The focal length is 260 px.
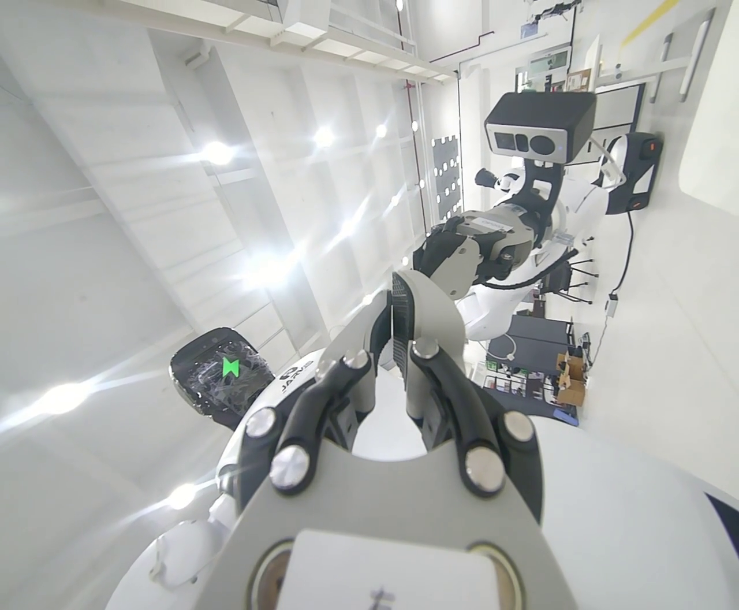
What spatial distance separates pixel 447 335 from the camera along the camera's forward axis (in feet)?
0.315

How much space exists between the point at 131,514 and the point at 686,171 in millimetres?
6144

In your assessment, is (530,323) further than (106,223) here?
Yes

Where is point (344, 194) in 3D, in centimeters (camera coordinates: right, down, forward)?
(-104.6, -201.4, 568.8)

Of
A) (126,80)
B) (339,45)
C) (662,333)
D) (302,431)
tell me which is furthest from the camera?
(339,45)

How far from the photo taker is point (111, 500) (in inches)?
131.95

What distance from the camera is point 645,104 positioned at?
7.709ft

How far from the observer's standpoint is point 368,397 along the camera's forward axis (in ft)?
0.287

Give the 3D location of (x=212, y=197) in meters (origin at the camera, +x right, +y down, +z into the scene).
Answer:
(-2.781, -1.360, 3.993)

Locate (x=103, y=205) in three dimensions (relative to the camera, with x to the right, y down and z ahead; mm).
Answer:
(-3519, -978, 3146)

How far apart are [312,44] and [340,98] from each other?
3.139 feet

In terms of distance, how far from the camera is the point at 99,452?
323.6 centimetres

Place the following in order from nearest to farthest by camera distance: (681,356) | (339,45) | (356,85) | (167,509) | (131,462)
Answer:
1. (681,356)
2. (131,462)
3. (167,509)
4. (339,45)
5. (356,85)

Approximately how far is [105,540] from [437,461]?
19.619ft

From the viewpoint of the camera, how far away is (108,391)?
127.95 inches

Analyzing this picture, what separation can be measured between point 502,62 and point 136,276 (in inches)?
309.11

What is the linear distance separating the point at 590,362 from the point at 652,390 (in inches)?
69.27

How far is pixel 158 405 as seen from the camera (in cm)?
360.7

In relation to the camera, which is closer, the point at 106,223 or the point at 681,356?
the point at 681,356

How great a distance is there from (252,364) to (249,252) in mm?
4540

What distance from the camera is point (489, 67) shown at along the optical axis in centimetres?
579.8

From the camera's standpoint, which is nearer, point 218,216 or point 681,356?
point 681,356

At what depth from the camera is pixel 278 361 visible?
5.253m
